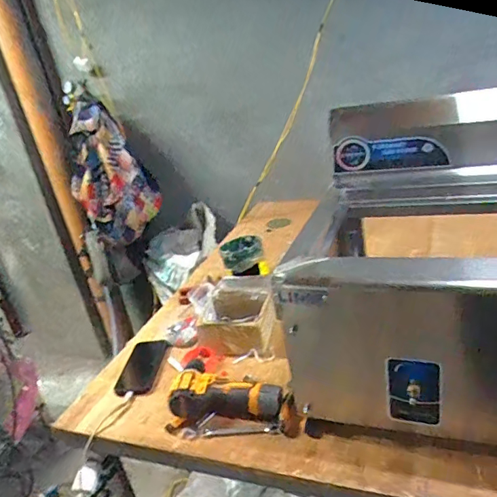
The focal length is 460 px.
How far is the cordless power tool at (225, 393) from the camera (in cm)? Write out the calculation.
Edge pixels: (169, 390), (279, 414)
Actual span across the line of sight ≈ 21.4 cm
Span in the image = √((279 - 169)² + (414 - 390)²) = 113 px
Depth = focal length · actual span / span in the image = 460 · 21.4 / 113 = 87.1 cm
